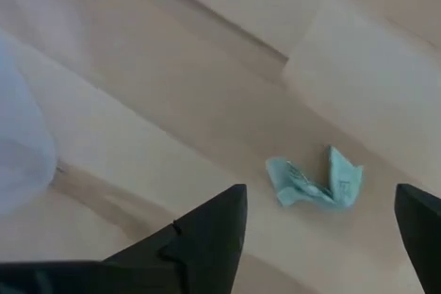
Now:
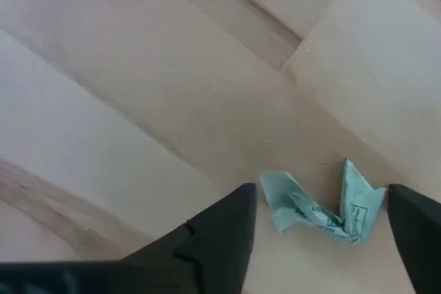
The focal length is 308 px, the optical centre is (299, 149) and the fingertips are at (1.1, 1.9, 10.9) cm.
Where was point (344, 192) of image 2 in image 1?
[331, 170]
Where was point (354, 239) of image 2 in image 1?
[340, 205]
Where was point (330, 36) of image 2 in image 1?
[307, 54]
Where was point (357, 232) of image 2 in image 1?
[342, 198]
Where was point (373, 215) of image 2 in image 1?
[356, 188]
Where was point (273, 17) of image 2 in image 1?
[264, 44]
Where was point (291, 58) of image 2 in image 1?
[282, 73]
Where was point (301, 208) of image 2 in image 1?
[299, 185]
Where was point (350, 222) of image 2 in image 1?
[337, 194]
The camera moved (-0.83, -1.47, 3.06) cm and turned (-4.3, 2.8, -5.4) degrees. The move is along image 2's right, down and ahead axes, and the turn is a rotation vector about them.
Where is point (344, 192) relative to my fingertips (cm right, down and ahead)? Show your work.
Same point in image 1: (331, 170)
Lens distortion: small
With the camera's turn undone = (331, 170) rotated by (4.3, -2.8, 5.4) degrees = (315, 149)
Shift in y = 149 - 192 = -43 px
Pixels from centre = 149 - 149 = 0 px
Depth = (focal length × move down - pixels from centre × move ahead) / shift = (308 × (-1.47) - 0 × 3.06) / (-43) = (-452.76 - 0) / (-43) = -452.76 / (-43) = 10.5 cm
Right of the camera = (x - centre x) × depth / focal length = (344 - 299) × 10.5 / 308 = 1.5 cm
Down from the camera = (y - centre y) × depth / focal length = (192 - 149) × 10.5 / 308 = 1.5 cm
Offset = (right, down, depth) - fingertips = (1.5, 1.5, 10.5) - (1.1, 1.9, 10.9) = (0.4, -0.4, -0.4) cm
Would the fingertips close on that exact spot? yes
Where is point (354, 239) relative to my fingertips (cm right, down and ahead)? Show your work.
Same point in image 1: (340, 205)
Lens distortion: small
With the camera's turn undone = (340, 205) rotated by (4.3, -2.8, 5.4) degrees = (320, 184)
Shift in y = 184 - 239 = -55 px
Pixels from centre = 184 - 149 = 35 px
Depth = (focal length × move down - pixels from centre × move ahead) / shift = (308 × (-1.47) - 35 × 3.06) / (-55) = (-452.76 - 107.1) / (-55) = -559.86 / (-55) = 10.2 cm
Right of the camera = (x - centre x) × depth / focal length = (354 - 299) × 10.2 / 308 = 1.8 cm
Down from the camera = (y - centre y) × depth / focal length = (239 - 149) × 10.2 / 308 = 3.0 cm
Offset = (right, down, depth) - fingertips = (1.8, 3.0, 10.2) - (1.1, 1.9, 10.9) = (0.7, 1.1, -0.7) cm
Would the fingertips close on that exact spot? yes
